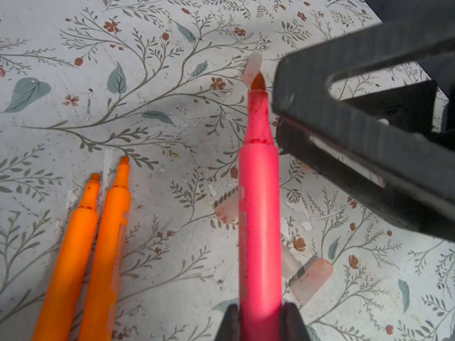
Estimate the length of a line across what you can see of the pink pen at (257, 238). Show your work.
Actual size ≈ 1.3 cm
Endpoints: (239, 238), (279, 238)
Apparent size = 279 - 239 = 40 px
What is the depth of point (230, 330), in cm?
7.1
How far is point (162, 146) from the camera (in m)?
0.214
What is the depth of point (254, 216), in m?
0.082
